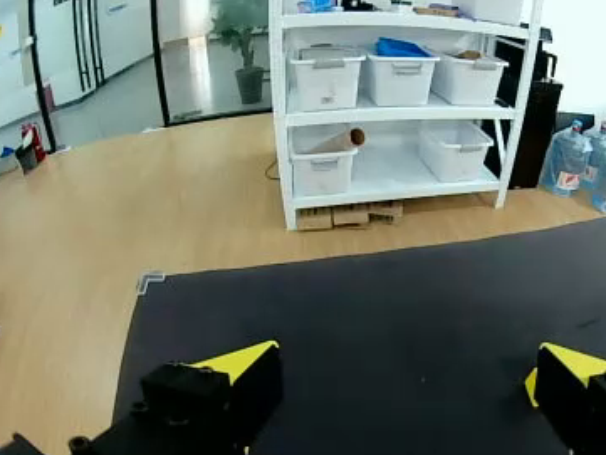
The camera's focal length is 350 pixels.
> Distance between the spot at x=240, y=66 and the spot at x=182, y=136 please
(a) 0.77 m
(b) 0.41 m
(a)
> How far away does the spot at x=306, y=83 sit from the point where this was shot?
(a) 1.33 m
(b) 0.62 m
(a)
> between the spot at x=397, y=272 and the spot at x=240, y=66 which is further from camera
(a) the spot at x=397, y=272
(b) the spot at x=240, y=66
(b)
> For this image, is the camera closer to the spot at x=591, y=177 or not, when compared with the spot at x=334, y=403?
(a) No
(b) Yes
(a)
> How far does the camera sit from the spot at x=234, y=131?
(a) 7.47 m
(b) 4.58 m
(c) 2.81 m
(c)
